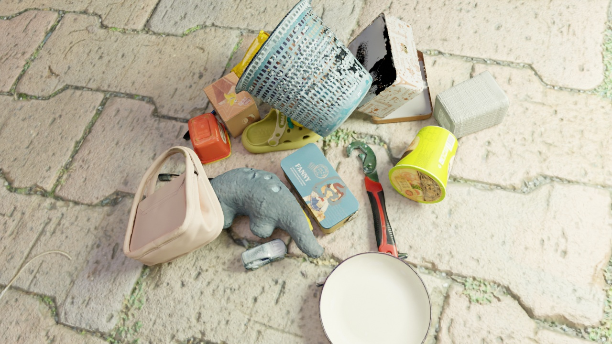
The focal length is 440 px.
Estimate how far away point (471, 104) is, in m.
0.842
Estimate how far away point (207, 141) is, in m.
0.912
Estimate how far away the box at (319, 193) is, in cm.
86.5
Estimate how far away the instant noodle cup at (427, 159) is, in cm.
84.5
